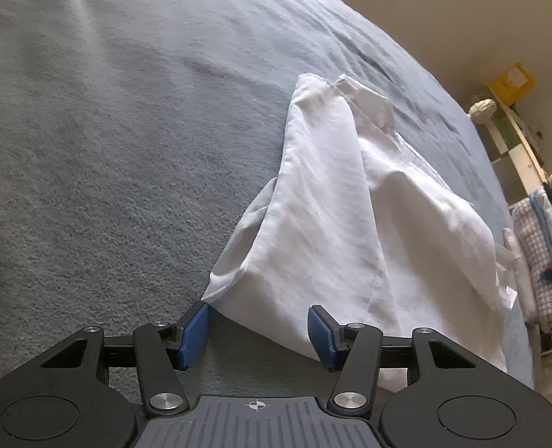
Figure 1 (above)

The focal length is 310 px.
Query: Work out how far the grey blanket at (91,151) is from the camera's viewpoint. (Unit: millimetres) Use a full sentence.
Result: The grey blanket at (91,151) is at a depth of 149 mm.
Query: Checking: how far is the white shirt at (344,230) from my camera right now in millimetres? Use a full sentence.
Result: The range from the camera to the white shirt at (344,230) is 208 mm.
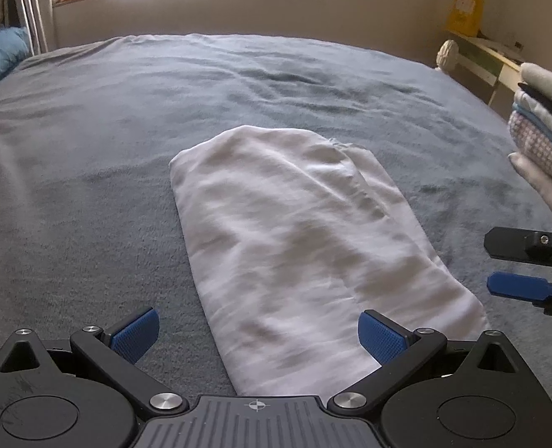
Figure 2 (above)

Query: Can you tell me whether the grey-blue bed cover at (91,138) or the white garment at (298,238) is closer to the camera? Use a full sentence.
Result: Weighing the grey-blue bed cover at (91,138) against the white garment at (298,238) for camera distance, the nearer is the white garment.
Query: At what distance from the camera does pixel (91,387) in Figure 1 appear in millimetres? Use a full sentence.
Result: The distance from the camera to pixel (91,387) in Figure 1 is 57 mm.
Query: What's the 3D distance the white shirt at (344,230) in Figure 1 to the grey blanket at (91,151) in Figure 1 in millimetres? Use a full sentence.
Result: The distance separating the white shirt at (344,230) in Figure 1 and the grey blanket at (91,151) in Figure 1 is roughly 166 mm.
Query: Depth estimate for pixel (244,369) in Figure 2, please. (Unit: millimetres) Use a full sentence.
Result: Pixel (244,369) in Figure 2 is at a depth of 171 mm.
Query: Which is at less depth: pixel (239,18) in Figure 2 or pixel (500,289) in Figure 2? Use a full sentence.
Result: Pixel (239,18) in Figure 2 and pixel (500,289) in Figure 2 differ in depth, and the closer of them is pixel (500,289) in Figure 2.
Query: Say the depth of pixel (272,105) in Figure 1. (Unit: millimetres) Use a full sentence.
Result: In camera coordinates, pixel (272,105) in Figure 1 has a depth of 260 mm.
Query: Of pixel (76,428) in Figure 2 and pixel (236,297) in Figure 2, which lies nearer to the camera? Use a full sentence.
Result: Measured from the camera, the closer of pixel (76,428) in Figure 2 and pixel (236,297) in Figure 2 is pixel (76,428) in Figure 2.
